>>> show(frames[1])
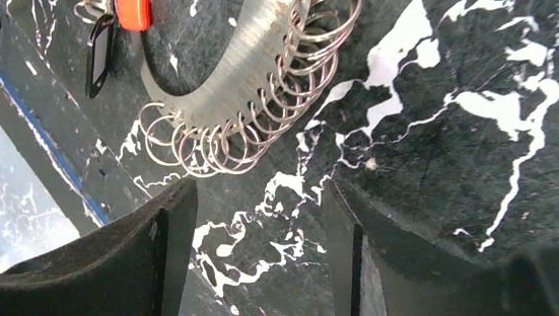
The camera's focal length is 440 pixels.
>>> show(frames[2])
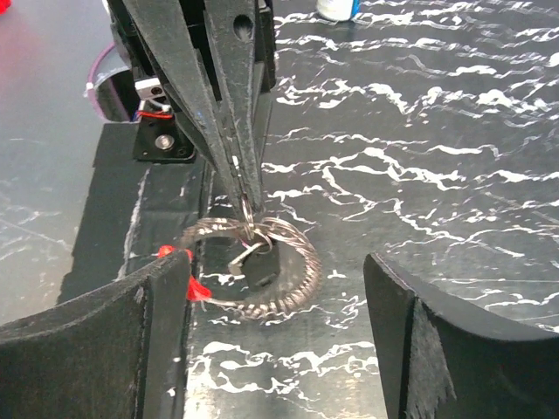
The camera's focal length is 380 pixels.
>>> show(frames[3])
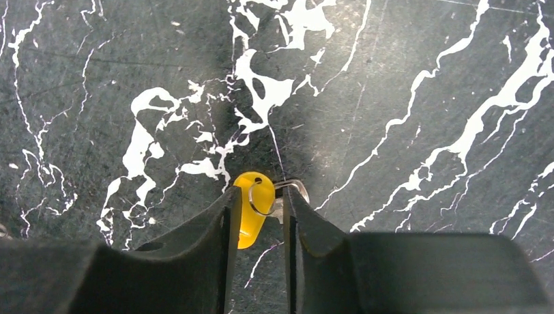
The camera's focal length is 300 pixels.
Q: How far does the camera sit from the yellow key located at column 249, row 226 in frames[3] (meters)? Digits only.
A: 0.157
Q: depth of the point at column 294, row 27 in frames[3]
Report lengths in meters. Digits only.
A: 0.122
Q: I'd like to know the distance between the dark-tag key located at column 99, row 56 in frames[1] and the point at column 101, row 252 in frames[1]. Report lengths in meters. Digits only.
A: 0.152
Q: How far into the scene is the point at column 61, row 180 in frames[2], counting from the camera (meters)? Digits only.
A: 0.419
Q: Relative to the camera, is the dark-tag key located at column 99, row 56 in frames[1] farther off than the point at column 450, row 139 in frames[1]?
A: Yes
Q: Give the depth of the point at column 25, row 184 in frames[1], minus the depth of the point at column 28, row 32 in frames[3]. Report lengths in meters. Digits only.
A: 0.268
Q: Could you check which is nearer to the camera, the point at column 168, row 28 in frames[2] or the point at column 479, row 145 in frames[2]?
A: point at column 168, row 28 in frames[2]
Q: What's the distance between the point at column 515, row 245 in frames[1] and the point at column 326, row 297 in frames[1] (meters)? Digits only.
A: 0.089
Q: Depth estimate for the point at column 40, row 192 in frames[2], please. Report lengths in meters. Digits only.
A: 0.411
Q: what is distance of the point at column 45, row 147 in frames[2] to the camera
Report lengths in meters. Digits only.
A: 0.441
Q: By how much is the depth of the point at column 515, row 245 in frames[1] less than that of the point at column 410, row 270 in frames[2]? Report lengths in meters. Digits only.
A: 0.238
